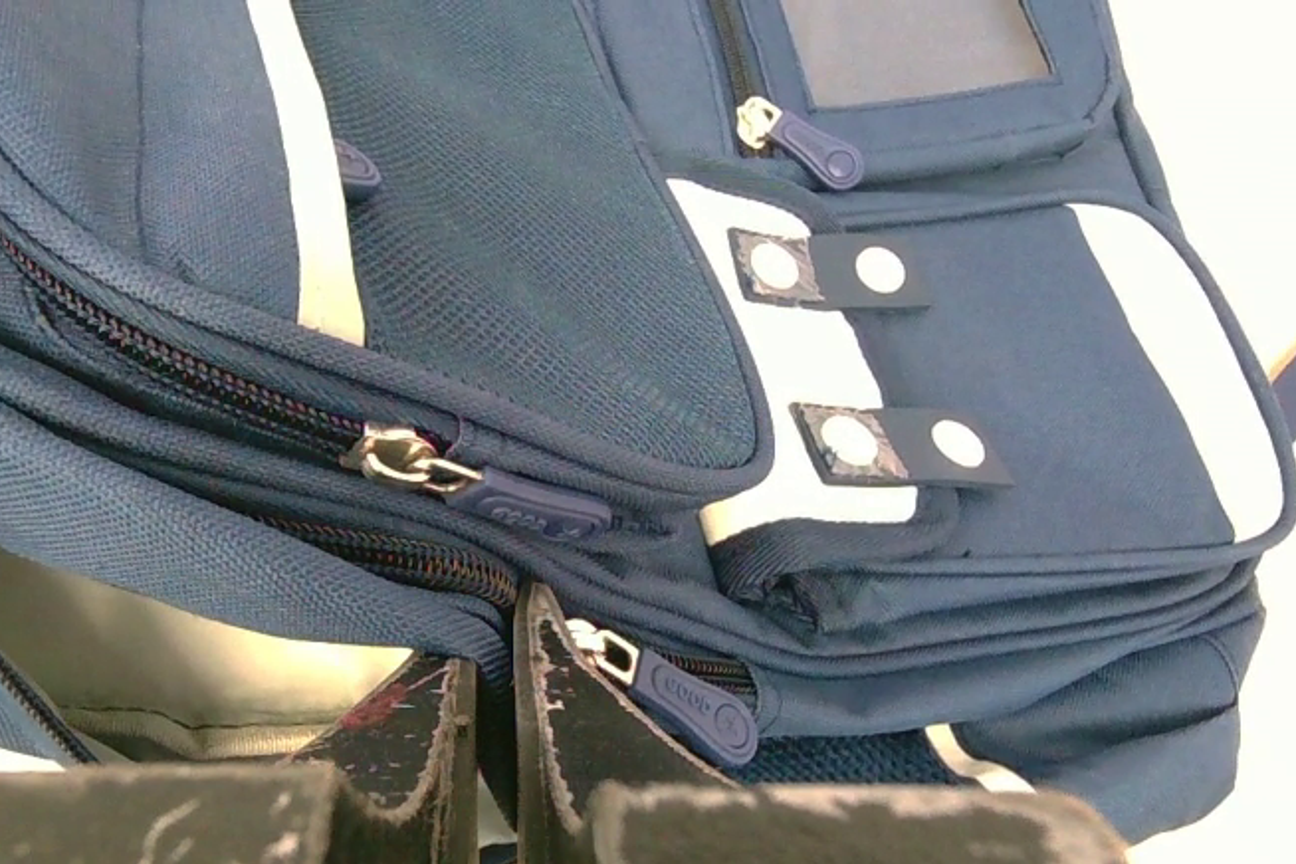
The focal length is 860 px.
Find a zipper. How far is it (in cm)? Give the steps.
Pixel: (387, 450)
Endpoints: (40, 296), (584, 540)
Apparent size = sqrt((584 - 40)^2 + (540 - 296)^2) = 596 px
Real size ≈ 8.6 cm
Depth = focal length * real size / apparent size = 860 * 8.6 / 596 = 12.4 cm
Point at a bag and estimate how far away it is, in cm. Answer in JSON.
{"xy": [260, 322], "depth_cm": 10.9}
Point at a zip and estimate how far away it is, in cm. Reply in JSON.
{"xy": [773, 129], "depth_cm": 26.2}
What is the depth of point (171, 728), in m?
0.15
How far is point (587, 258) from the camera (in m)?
0.17
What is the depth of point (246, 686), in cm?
15.4
